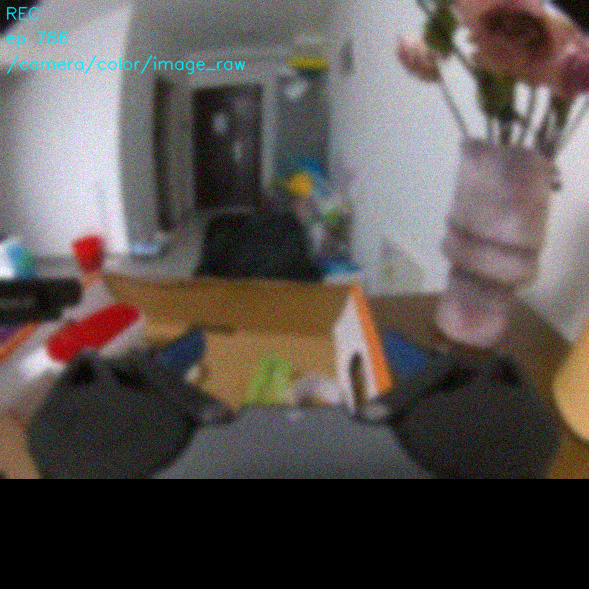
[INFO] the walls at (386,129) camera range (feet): 3.9
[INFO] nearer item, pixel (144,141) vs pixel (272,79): pixel (144,141)
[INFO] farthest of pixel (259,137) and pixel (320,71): pixel (259,137)
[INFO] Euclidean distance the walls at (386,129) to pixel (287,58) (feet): 11.8
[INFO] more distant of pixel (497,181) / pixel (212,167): pixel (212,167)
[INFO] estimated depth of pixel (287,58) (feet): 11.5
